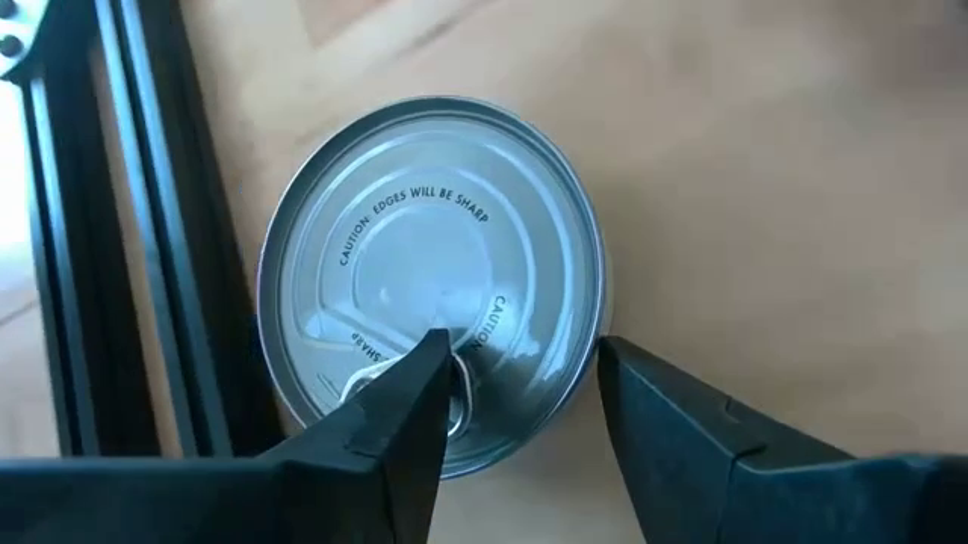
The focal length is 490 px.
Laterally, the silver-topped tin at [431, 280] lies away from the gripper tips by 2.3 cm left.
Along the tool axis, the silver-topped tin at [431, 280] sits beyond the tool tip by 1.0 cm.
